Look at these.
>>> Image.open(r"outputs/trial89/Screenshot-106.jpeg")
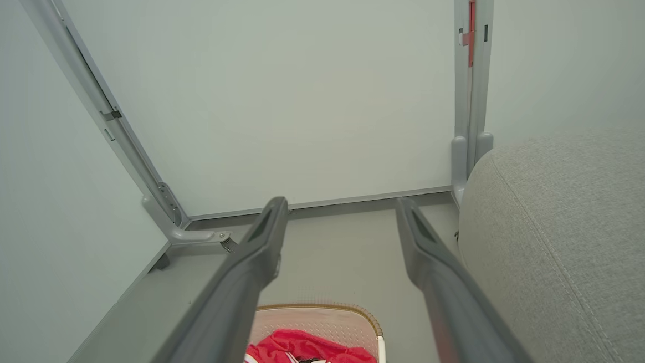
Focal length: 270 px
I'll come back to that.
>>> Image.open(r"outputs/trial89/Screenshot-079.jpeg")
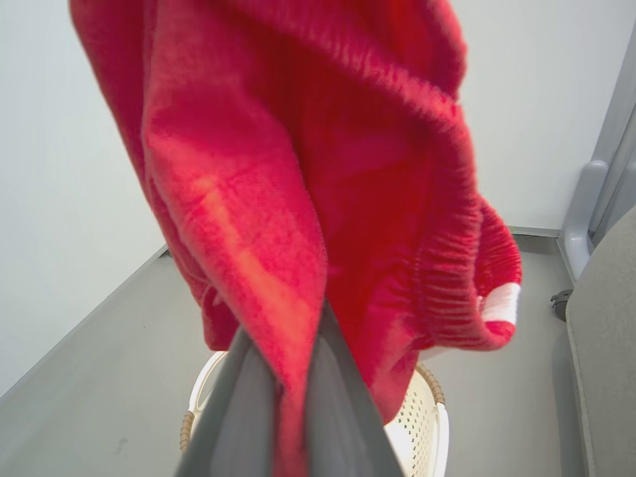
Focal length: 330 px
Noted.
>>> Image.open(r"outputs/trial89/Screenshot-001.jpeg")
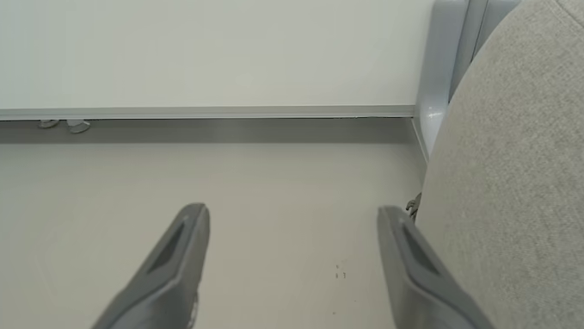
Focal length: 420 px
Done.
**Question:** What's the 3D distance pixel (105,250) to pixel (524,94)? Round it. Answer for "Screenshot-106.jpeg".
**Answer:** 1.13 m

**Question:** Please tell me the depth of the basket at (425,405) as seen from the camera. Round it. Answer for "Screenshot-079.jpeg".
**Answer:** 0.41 m

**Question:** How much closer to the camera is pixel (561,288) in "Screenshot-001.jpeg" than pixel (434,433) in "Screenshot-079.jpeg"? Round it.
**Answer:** 0.22 m

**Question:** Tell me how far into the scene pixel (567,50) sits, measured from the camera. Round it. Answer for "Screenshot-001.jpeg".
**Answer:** 0.21 m

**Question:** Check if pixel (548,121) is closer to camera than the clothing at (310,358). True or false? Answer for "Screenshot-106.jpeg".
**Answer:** false

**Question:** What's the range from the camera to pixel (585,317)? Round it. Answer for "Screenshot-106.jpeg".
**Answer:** 0.21 m

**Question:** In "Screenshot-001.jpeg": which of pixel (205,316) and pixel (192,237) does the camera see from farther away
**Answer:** pixel (205,316)

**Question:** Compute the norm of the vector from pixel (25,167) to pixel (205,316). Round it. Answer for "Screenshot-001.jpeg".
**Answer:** 0.44 m

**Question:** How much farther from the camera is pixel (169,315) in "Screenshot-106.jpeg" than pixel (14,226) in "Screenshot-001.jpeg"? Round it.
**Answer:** 0.19 m

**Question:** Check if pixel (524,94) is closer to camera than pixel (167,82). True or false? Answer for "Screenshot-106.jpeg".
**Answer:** true

